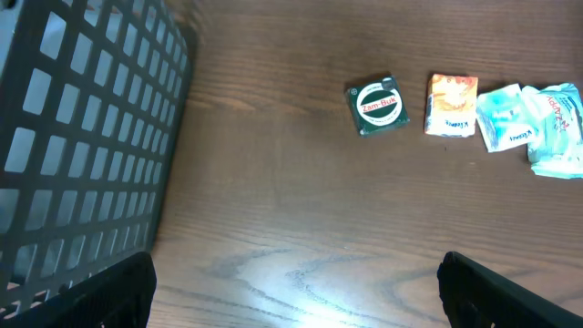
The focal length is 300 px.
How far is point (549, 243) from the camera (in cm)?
36.2
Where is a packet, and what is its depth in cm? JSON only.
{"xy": [556, 150], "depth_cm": 34.1}
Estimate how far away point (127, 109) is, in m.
0.264
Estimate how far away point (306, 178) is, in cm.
39.2
